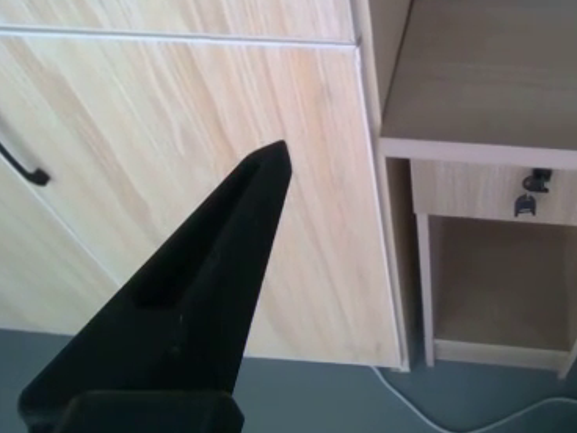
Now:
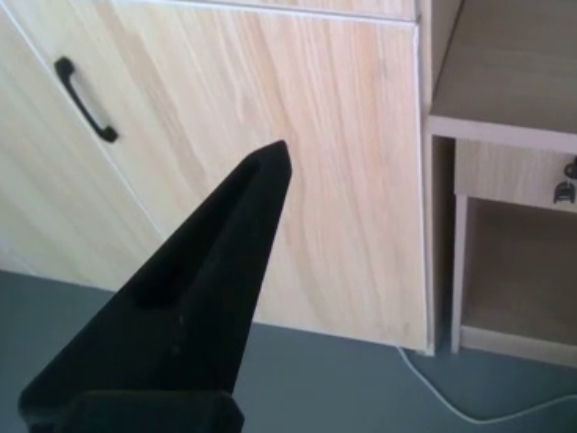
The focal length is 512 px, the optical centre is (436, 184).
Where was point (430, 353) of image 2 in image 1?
[405, 369]
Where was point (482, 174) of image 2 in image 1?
[440, 193]
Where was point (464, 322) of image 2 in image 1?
[437, 336]
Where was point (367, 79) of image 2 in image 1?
[311, 104]
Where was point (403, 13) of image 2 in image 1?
[342, 35]
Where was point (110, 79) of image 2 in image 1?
[34, 120]
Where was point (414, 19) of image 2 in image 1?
[354, 41]
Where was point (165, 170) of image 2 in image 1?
[106, 209]
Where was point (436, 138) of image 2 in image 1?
[389, 160]
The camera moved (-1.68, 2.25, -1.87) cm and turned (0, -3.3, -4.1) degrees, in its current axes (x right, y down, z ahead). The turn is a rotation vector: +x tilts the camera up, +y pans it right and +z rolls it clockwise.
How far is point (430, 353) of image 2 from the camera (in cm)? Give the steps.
Match in image 1: (405, 369)
Lens distortion: small
Corrected for the turn = (405, 369) rotated by (0, 3.3, 4.1) degrees = (421, 367)
Disparity in y = 367 − 353 = 14 px
Pixels from centre = 367 − 184 = 183 px
Depth = (focal length × move down − pixels from centre × move ahead) / disparity = (512 × 2.25 − 183 × (-1.87)) / 14 = (1152 − (-342.21)) / 14 = 1494.21 / 14 = 106.7 cm
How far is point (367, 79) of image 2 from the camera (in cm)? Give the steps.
Match in image 1: (311, 104)
Lens distortion: small
Corrected for the turn = (311, 104) rotated by (0, 3.3, 4.1) degrees = (348, 97)
Disparity in x = 348 − 367 = -19 px
Pixels from centre = 348 − 436 = -88 px
Depth = (focal length × move right − pixels from centre × move ahead) / disparity = (512 × (-1.68) − (-88) × (-1.87)) / (-19) = (-860.16 − 164.56) / (-19) = -1024.72 / (-19) = 53.9 cm
